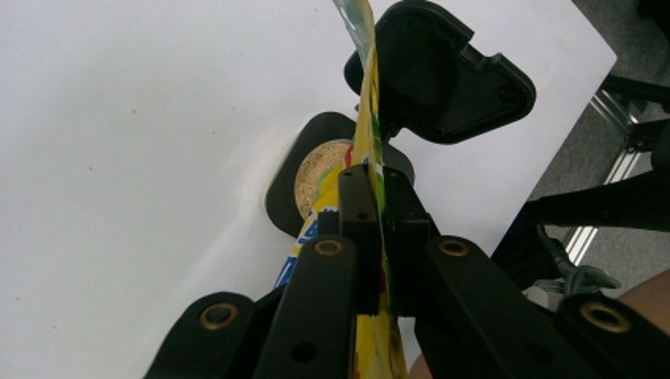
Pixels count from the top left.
<question>Guess how far the point at 173,264 is from the lens. (in millimetres) A rough figure will do. Tell me briefly.</question>
<answer>It's about 248 millimeters away.</answer>
<question>Give the 3D distance separating the point at 173,65 and the point at 283,212. (in millimetres) A rough figure will do. Tell me briefly.</question>
<answer>Around 148 millimeters, point to point.</answer>
<question>What's the z-distance of the point at 414,120 from the camera? (in millimetres) A rough figure will do. Tell me briefly.</question>
<answer>That's 188 millimeters.</answer>
<question>How do the point at 173,65 and the point at 433,356 compare, which is closer to the camera? Tell me briefly.</question>
<answer>The point at 433,356 is in front.</answer>
<question>If I'm looking through this camera, how far away is the point at 283,212? (in millimetres) A rough figure will do. Tell me briefly.</question>
<answer>Estimated at 186 millimeters.</answer>
<question>What is the distance between the camera and the point at 106,221? (in millimetres) A rough figure will do. Tell me briefly.</question>
<answer>Its depth is about 236 millimeters.</answer>
<question>Guess how far the point at 111,75 is from the lens. (in millimetres) A rough figure will do. Tell me briefly.</question>
<answer>Maybe 235 millimeters.</answer>
<question>What's the distance between the point at 414,120 and the point at 106,221? (in millimetres) A rough figure will do. Tell me briefly.</question>
<answer>The distance is about 216 millimeters.</answer>
